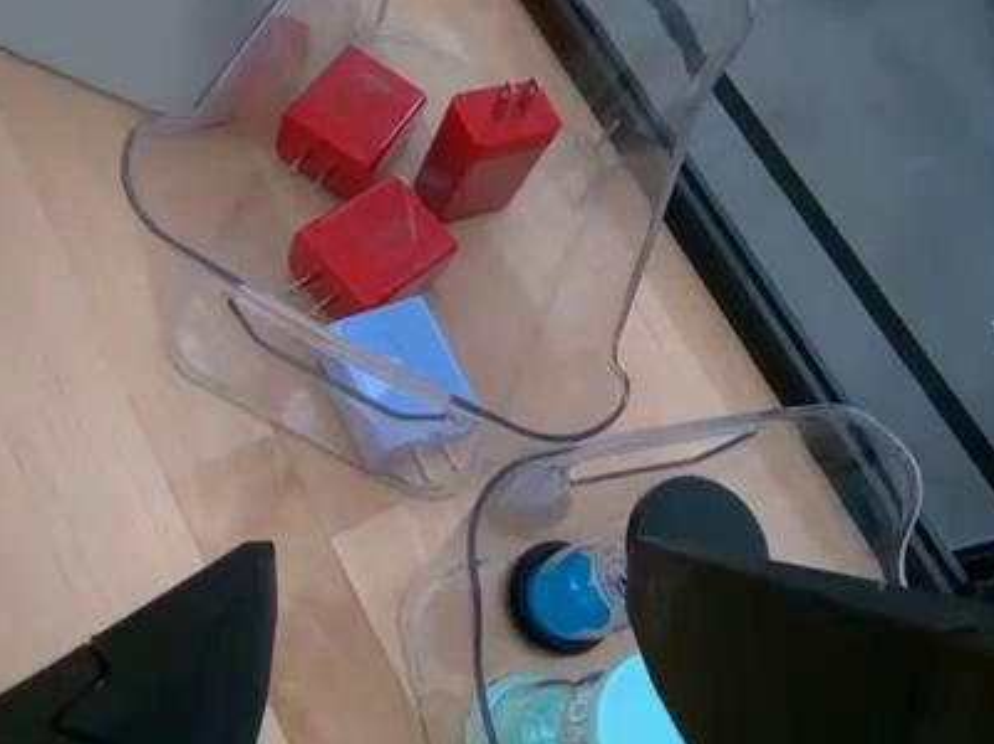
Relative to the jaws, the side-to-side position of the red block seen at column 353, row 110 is 2.5 centimetres to the left.
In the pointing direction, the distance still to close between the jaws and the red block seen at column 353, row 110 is 28.8 centimetres.
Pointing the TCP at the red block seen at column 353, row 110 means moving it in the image up.
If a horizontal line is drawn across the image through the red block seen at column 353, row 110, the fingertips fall below it.
